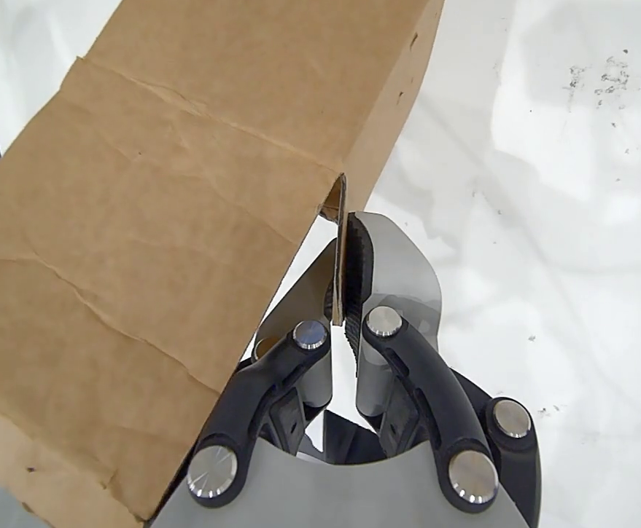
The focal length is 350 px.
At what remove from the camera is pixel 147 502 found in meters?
0.076

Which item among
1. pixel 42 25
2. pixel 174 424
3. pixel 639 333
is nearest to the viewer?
pixel 174 424

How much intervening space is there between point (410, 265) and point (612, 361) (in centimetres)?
16.6

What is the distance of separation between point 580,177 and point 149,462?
7.53 inches

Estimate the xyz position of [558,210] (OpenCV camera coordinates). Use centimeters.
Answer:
(11.7, -2.6, 16.1)

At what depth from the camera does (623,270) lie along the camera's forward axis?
15.6 cm

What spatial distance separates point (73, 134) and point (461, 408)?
4.18 inches

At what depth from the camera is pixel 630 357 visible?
171 millimetres

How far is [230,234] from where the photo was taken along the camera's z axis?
0.080m

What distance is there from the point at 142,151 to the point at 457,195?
0.153 metres

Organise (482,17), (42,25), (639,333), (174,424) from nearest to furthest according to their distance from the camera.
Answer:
1. (174,424)
2. (482,17)
3. (639,333)
4. (42,25)

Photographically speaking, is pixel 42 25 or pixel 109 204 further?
pixel 42 25

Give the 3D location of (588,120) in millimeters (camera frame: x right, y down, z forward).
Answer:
(120, -64, 138)

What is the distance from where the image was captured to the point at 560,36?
5.15 inches

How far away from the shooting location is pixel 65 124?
8.7cm

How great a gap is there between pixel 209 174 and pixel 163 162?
0.011 metres

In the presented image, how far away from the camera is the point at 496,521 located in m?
0.053

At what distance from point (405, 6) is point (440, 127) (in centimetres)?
10.0

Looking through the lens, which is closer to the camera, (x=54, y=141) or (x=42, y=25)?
(x=54, y=141)

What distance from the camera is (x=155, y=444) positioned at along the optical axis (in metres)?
0.077

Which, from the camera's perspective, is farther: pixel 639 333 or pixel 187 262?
pixel 639 333

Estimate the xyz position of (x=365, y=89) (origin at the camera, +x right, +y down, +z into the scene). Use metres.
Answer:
(0.010, -0.043, 0.082)

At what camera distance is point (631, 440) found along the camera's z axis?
18.8 centimetres
